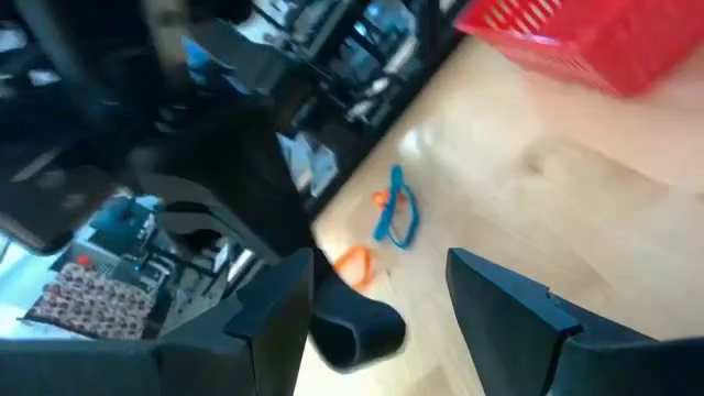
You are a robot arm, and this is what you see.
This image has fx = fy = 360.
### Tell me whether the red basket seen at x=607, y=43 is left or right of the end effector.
right

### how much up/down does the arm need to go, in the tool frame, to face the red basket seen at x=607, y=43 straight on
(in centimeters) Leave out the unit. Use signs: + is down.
-6.8

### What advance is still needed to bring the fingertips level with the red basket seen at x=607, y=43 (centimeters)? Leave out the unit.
8.0

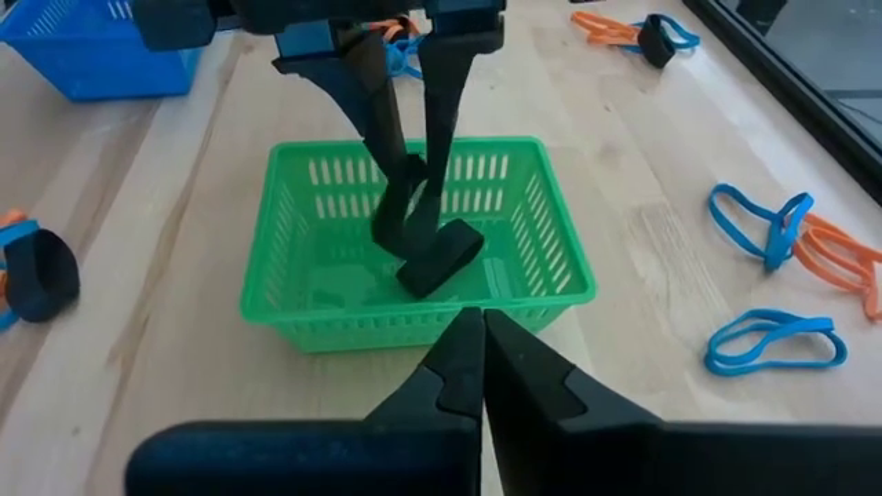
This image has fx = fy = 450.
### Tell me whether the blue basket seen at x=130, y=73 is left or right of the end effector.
left

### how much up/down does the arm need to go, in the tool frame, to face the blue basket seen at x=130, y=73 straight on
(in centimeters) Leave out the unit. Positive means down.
-6.3

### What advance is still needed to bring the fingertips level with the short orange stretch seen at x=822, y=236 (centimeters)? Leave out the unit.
18.4

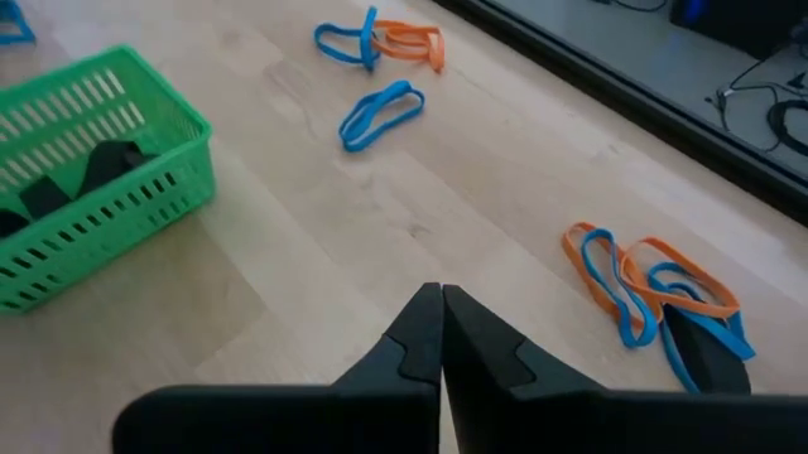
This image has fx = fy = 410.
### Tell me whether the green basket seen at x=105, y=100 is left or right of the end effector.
left

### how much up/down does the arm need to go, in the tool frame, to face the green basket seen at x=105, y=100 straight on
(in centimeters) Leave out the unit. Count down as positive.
-4.2

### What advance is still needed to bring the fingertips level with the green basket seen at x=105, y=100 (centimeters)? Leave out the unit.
18.5

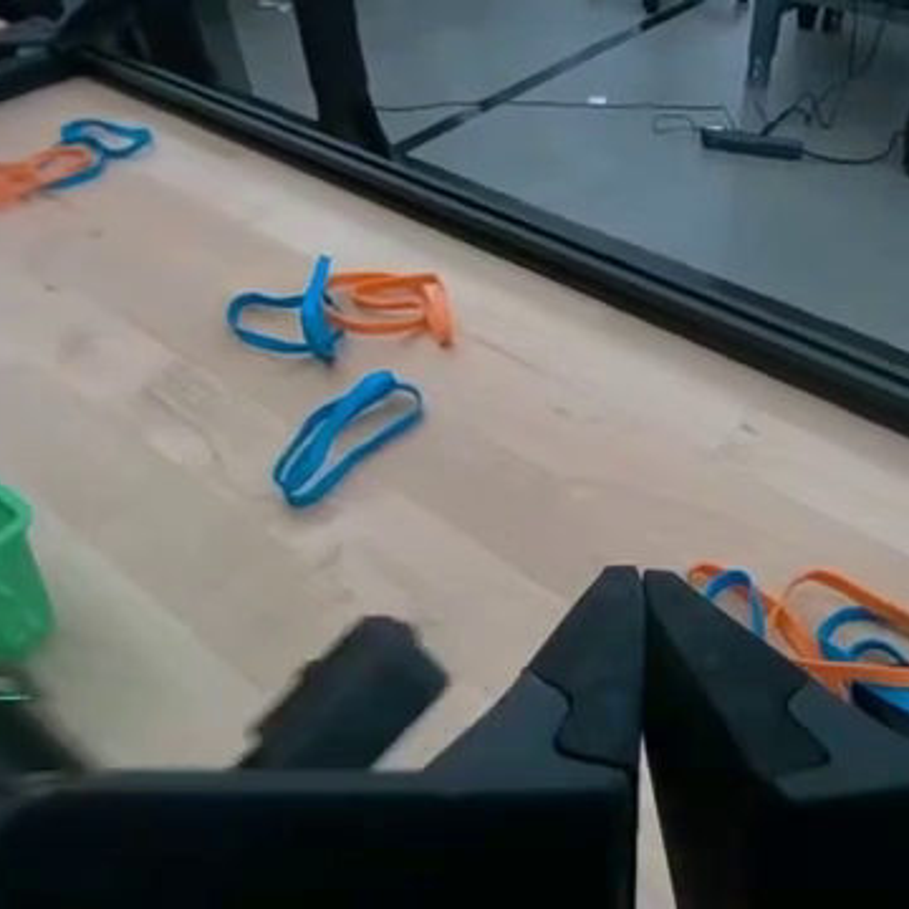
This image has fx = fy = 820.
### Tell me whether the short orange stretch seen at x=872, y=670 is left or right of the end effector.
right

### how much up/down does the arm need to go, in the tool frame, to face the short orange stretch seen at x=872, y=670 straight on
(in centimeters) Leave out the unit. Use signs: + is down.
9.8

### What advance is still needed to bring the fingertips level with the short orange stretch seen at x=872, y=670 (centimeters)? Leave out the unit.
12.2

